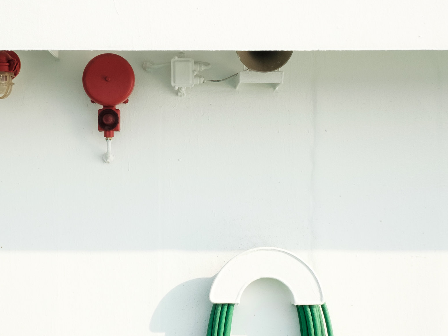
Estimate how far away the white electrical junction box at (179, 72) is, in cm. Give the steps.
Edge pixels: (143, 62), (204, 81)
True span ≈ 25.0 cm
Apparent span = √((204 − 143)² + (81 − 62)²) = 64 px
Focal length ≈ 640 px
Depth = focal length × true span ÷ apparent span = 640 × 25.0 ÷ 64 = 250.0 cm
